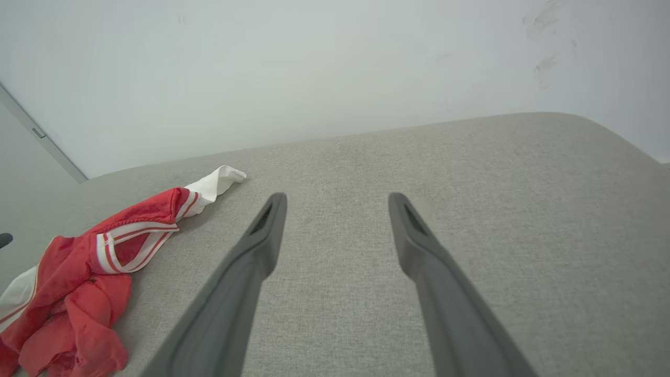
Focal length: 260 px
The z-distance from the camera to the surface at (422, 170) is 33.6 cm.
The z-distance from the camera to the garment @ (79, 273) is 24.5 cm.
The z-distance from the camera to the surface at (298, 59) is 57.6 cm.
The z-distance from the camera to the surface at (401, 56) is 55.2 cm.
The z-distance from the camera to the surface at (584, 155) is 31.0 cm.
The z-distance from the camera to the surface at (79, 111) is 71.6 cm.
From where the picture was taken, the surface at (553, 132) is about 36.4 cm away.
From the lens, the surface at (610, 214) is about 23.5 cm away.
